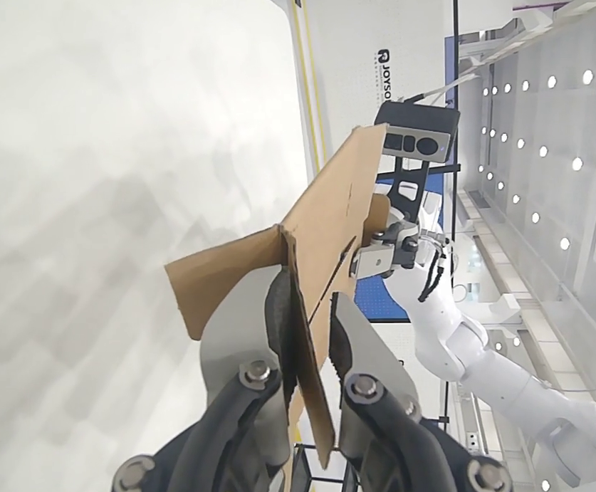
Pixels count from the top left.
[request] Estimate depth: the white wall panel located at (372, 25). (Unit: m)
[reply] 2.672 m
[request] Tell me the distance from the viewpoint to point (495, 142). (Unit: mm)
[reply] 6368 mm
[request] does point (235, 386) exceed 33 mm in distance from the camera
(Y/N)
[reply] Y
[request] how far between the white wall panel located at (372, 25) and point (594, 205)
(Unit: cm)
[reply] 395.3 cm
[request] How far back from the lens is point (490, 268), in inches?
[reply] 236.7 in
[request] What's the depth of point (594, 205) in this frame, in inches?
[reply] 171.3 in
